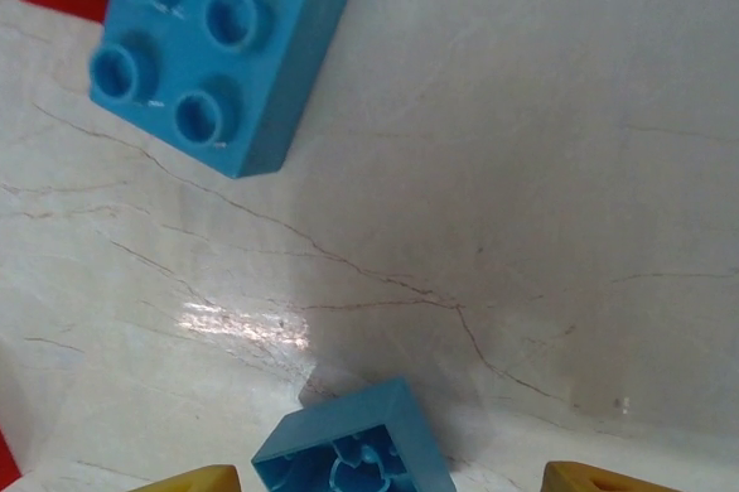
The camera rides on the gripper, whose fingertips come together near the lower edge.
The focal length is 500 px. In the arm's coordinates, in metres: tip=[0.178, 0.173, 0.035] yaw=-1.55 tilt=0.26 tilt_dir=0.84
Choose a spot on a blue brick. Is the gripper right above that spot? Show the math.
Blue brick: at (215, 76)
Spot straight below the gripper: (397, 463)
Gap right in the image: about -0.029 m
Gap up in the image: about 0.074 m
Image right, in the arm's axes = (cos(yaw), sin(yaw)) = (cos(-1.55), sin(-1.55)) = (0.021, -1.000)
Image up, in the arm's axes = (-sin(yaw), cos(yaw)) = (1.000, 0.021)
Move = gap right * image right + gap up * image up = -0.029 * (0.021, -1.000) + 0.074 * (1.000, 0.021) = (0.073, 0.031) m
New position = tip + move = (0.178, 0.173) + (0.073, 0.031) = (0.251, 0.204) m
Distance to move = sqrt(0.073^2 + 0.031^2) = 0.079 m
Lined up (within 0.02 m)? 0.079 >= 0.02, so no
